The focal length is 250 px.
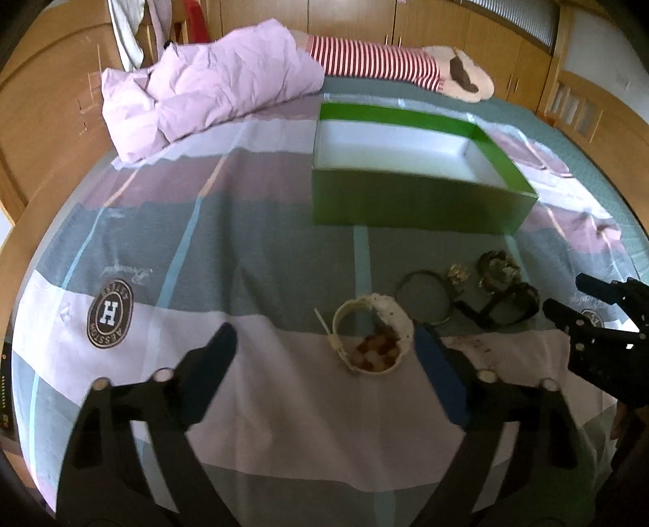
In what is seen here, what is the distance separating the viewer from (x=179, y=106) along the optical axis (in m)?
0.352

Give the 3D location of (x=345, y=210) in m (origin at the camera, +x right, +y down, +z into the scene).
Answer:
(0.021, -0.047, 0.251)

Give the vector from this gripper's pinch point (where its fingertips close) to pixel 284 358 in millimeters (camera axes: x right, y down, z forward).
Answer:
(-31, 42, 47)

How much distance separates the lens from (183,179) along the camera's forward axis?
0.320 meters

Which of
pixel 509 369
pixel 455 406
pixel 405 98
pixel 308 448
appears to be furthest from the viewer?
pixel 405 98

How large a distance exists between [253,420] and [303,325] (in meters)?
0.089

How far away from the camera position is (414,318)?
0.671 ft

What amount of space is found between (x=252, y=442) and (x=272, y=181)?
0.292m

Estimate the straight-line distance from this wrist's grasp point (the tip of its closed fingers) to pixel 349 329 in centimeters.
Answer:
7.5

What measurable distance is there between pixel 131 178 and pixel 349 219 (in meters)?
0.397

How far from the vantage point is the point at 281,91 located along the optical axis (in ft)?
1.551

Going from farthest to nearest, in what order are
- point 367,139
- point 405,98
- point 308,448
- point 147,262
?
1. point 405,98
2. point 367,139
3. point 147,262
4. point 308,448

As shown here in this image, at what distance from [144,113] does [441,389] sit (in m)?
0.573

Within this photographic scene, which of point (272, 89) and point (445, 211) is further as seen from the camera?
point (272, 89)

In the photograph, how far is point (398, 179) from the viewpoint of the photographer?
0.214 metres

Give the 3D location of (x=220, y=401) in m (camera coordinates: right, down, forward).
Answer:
(-0.080, 0.110, 0.155)

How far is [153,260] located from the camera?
0.232 metres

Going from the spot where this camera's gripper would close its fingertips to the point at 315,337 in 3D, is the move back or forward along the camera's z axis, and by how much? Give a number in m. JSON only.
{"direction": "forward", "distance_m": 0.063}

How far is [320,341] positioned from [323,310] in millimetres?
29

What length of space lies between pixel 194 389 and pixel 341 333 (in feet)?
0.461

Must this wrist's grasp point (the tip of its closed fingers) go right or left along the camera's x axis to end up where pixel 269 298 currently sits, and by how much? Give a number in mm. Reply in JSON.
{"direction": "left", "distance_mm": 48}

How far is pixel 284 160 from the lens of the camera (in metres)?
0.347

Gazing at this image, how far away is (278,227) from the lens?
10.38 inches

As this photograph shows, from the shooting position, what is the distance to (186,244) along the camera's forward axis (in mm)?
247

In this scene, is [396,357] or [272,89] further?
[272,89]

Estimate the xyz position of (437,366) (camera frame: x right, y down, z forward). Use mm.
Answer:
(48, 47, 91)
